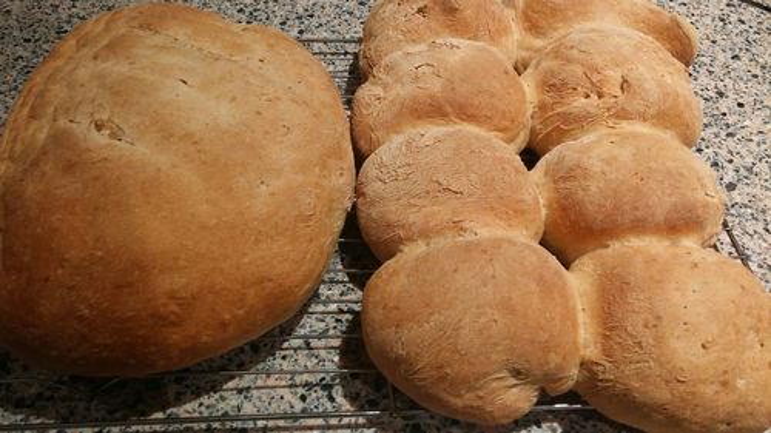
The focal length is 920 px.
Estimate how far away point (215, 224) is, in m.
0.399
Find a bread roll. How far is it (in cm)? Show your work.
Position in the image: (474, 327)
Opposite edges: (363, 313), (577, 339)
Size in pixels = √((577 − 363)² + (339 − 313)²) = 216 px
Physical size ≈ 9.5 cm
Depth = focal length × physical size ÷ size in pixels = 920 × 9.5 ÷ 216 = 40.5 cm
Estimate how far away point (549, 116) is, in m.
0.494
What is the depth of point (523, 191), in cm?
44.4
